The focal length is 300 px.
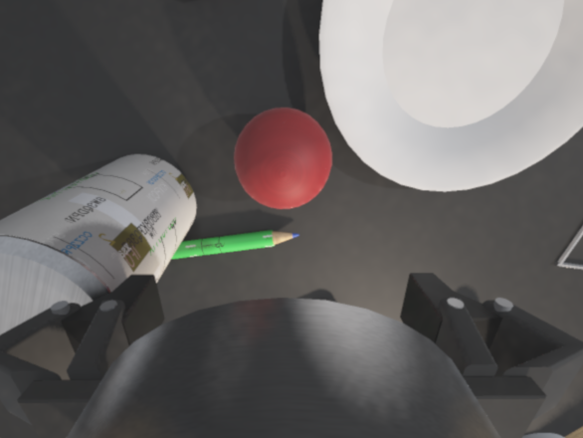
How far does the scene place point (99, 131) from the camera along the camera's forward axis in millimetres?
196

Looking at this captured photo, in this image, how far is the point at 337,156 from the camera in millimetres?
207

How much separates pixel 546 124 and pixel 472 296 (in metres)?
0.144

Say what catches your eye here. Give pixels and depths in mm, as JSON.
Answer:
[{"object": "can", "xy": [66, 247], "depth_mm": 101}, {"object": "plate", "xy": [473, 65], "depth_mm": 184}, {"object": "ball", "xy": [283, 157], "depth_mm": 150}, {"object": "marker", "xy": [231, 243], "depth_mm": 220}]

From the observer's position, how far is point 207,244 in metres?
0.221

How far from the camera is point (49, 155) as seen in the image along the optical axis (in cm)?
20.1

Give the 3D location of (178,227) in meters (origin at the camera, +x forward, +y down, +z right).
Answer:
(0.176, 0.005, -0.067)

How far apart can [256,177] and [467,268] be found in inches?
7.80

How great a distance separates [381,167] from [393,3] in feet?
0.282

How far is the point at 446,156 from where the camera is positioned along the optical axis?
19.8 cm

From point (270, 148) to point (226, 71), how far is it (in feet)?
0.226

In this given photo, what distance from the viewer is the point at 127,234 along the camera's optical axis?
0.128 metres

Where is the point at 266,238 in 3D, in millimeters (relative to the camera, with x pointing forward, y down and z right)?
(220, 15, -19)

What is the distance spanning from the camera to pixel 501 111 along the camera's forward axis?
0.194m

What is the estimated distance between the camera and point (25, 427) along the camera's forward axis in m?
0.330
